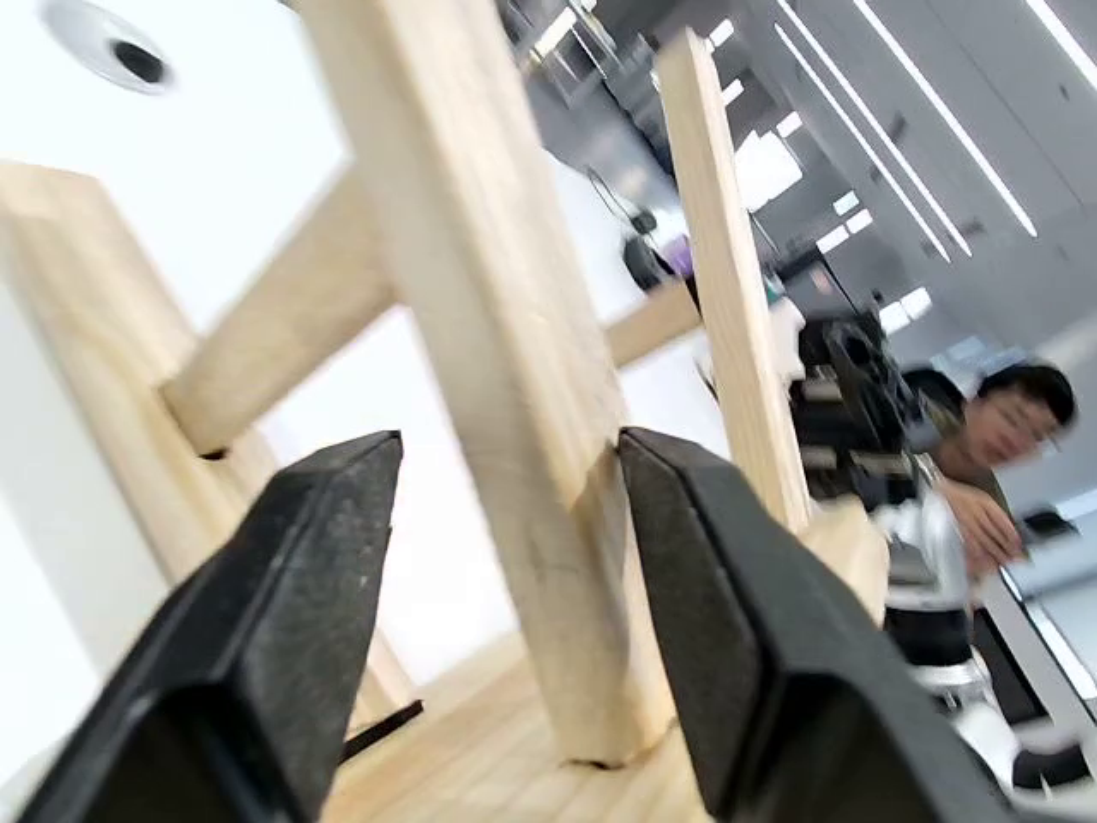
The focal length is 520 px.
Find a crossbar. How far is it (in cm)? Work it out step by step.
Pixel: (273, 343)
Edges: (249, 287), (330, 356)
Span in the image = sqrt((330 - 249)**2 + (356 - 287)**2) = 106 px
Actual span ~ 2.7 cm
Distance from the camera = focal length * actual span / span in the image = 520 * 2.7 / 106 = 13.2 cm
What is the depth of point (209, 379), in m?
0.151
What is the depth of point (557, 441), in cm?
8.9
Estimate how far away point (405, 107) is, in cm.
8.5
